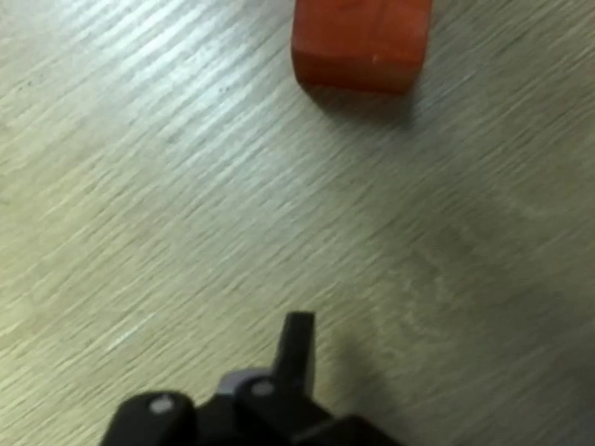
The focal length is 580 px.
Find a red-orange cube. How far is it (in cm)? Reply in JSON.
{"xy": [360, 38], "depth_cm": 16.4}
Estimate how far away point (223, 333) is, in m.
0.209
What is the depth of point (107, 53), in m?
0.198
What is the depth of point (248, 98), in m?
0.201
